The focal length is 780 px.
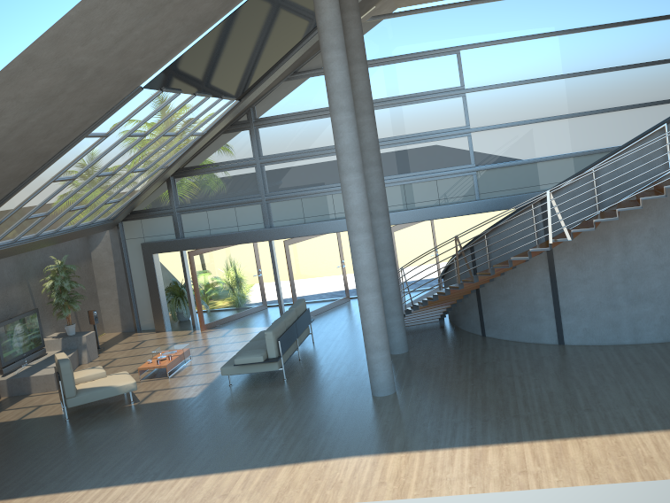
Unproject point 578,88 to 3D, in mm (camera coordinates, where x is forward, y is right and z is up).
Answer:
(17365, 5485, 3677)

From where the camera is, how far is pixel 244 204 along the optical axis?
18904 millimetres

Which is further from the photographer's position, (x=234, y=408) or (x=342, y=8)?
(x=342, y=8)

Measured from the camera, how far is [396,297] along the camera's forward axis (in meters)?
14.3

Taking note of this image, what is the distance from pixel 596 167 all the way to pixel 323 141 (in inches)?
320

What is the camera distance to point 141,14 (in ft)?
32.0

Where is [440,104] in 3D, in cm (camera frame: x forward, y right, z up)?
(1761, 239, 332)

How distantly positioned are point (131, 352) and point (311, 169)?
587 cm

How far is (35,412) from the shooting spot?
14.4 meters

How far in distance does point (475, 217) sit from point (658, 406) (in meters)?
25.7

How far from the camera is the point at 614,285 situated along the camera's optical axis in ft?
41.8

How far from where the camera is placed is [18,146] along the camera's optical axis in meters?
11.1

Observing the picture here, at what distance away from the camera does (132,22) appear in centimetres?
980

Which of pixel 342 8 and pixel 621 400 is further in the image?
pixel 342 8

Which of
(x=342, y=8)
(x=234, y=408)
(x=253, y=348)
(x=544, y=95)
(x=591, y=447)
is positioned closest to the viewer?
(x=591, y=447)

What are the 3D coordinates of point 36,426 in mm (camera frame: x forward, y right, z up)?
(13536, -5008, -2931)

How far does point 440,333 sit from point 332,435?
514 centimetres

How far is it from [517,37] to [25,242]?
1127 cm

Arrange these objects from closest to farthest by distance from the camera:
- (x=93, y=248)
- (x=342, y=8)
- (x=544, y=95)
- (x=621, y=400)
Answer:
(x=621, y=400), (x=342, y=8), (x=544, y=95), (x=93, y=248)

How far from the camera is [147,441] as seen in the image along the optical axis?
11862mm

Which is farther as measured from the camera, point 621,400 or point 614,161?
point 614,161

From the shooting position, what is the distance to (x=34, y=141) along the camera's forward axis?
11.4 m

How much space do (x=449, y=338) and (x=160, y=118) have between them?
22.2 ft
